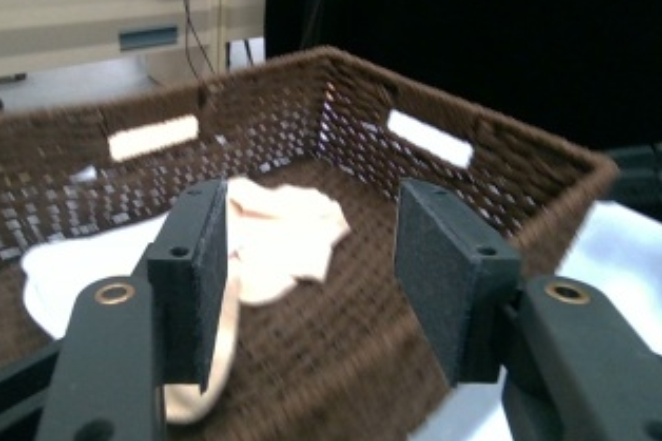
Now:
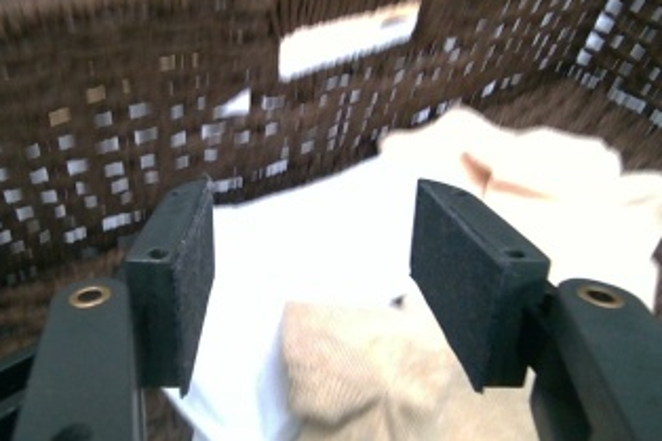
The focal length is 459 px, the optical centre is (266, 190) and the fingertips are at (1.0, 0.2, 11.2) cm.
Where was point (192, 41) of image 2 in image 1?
[56, 138]
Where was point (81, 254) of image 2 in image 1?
out of view
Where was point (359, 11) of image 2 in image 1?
[154, 122]
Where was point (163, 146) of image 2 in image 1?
[41, 198]
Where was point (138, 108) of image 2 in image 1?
[24, 175]
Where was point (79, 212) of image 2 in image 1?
out of view
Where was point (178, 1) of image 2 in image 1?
[47, 118]
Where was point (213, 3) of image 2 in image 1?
[67, 119]
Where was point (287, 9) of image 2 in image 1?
[110, 121]
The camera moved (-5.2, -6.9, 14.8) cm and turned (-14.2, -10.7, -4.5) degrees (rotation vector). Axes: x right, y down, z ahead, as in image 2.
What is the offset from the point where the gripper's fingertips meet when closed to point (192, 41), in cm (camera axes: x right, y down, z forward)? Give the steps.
Match in image 1: (56, 138)
Lens distortion: small
Without the rotation = (56, 138) rotated by (14.2, 10.7, 4.5) degrees = (152, 11)
Disparity in x = 152 − 192 = -40 px
Pixels from centre = 152 − 266 = -114 px
Depth = (focal length × move right − pixels from centre × move ahead) / disparity = (459 × (-5.2) − (-114) × 14.8) / (-40) = (-2386.8 − (-1687.2)) / (-40) = -699.6 / (-40) = 17.5 cm
Right of the camera = (x − centre x) × depth / focal length = (192 − 266) × 17.5 / 459 = -2.8 cm
Down from the camera = (y − centre y) × depth / focal length = (41 − 190) × 17.5 / 459 = -5.7 cm
From the fingertips = (right, down, depth) − fingertips = (-2.8, -5.7, 17.5) − (1.0, 0.2, 11.2) = (-3.8, -5.9, 6.3) cm
Between the fingers? no
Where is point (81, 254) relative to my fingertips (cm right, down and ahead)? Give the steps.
Match in image 1: out of view, so can't triangulate
Depth ≈ 20.8 cm
Right of the camera = (x − centre x) × depth / focal length = (81 − 266) × 20.8 / 459 = -8.4 cm
Down from the camera = (y − centre y) × depth / focal length = (254 − 190) × 20.8 / 459 = 2.9 cm
From the fingertips = (right, down, depth) − fingertips = (-8.4, 2.9, 20.8) − (1.0, 0.2, 11.2) = (-9.4, 2.7, 9.6) cm
Between the fingers? no
